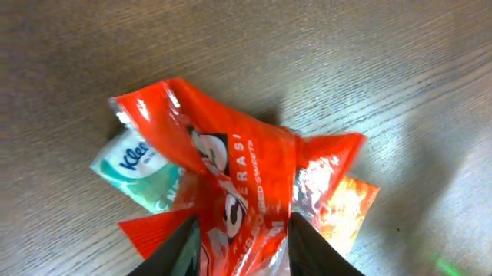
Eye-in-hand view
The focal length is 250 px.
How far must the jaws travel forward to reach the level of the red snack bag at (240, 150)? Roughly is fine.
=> 2 centimetres
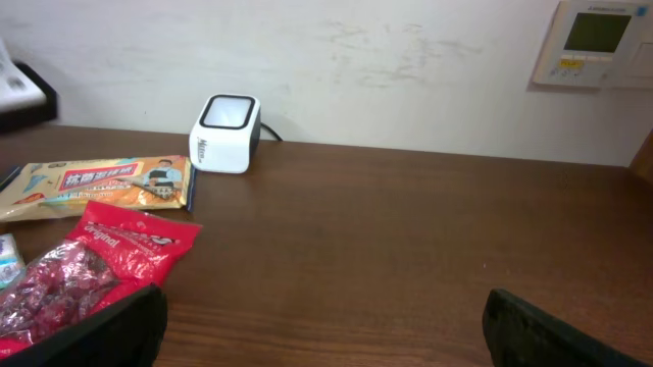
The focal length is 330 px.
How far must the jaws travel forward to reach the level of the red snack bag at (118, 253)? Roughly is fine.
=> 16 centimetres
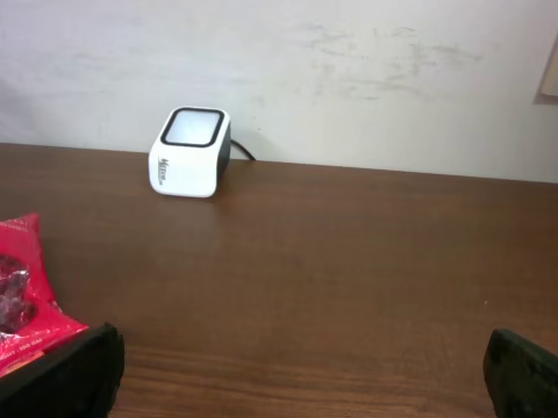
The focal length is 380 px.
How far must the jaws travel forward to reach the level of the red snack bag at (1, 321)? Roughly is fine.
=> 13 centimetres
